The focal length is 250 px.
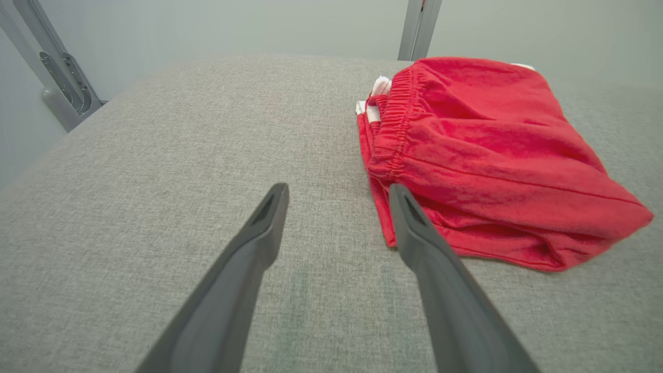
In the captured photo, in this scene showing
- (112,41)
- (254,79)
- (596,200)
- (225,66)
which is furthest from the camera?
(112,41)

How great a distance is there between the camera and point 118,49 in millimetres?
700

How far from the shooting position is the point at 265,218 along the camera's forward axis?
0.276 feet

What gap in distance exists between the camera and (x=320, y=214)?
6.48 inches

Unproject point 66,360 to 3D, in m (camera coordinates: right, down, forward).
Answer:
(-0.128, 0.089, 0.111)

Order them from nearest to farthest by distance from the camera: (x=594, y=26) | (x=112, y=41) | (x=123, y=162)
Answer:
(x=123, y=162), (x=594, y=26), (x=112, y=41)

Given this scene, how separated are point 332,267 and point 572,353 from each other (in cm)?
12.7

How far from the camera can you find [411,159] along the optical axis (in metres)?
0.14

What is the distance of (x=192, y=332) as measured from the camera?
0.06 meters

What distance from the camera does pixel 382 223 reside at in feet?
0.52

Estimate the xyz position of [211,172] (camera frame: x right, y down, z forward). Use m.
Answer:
(-0.090, -0.003, 0.190)

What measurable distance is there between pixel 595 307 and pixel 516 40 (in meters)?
0.67

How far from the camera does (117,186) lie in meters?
0.18

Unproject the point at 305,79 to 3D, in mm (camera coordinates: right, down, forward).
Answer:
(-30, -115, 300)

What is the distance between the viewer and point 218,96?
270 mm

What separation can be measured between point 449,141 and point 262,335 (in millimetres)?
138

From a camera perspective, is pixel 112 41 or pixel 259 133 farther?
pixel 112 41

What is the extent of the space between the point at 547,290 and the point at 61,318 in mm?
262

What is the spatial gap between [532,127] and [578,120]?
0.17 meters

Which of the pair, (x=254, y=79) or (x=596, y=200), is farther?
(x=254, y=79)

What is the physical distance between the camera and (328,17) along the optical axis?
605mm

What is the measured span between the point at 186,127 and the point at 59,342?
17.3 cm

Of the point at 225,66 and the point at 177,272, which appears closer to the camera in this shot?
the point at 177,272
